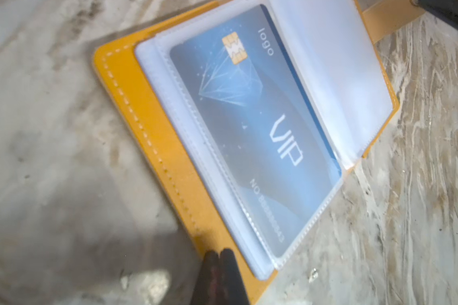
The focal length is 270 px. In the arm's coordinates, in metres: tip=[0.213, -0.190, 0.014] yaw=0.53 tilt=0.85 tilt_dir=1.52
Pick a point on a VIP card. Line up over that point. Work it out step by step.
VIP card: at (254, 127)
Spot straight below the gripper: (205, 266)
Gap right in the picture ≈ 0.015 m
Gap up in the picture ≈ 0.048 m
Picture right, in the arm's axes = (cos(yaw), sin(yaw)) = (cos(0.53), sin(0.53)) = (0.863, 0.506)
Picture up, in the arm's axes = (-sin(yaw), cos(yaw)) = (-0.506, 0.863)
Move = gap right × picture right + gap up × picture up = 0.015 × (0.863, 0.506) + 0.048 × (-0.506, 0.863) = (-0.011, 0.049) m
New position = tip + move = (0.213, -0.190) + (-0.011, 0.049) = (0.202, -0.141) m
Distance to move = √((-0.011)² + 0.049²) = 0.050 m
Lined up before moving (within 0.02 m)? 0.050 ≥ 0.02, so no
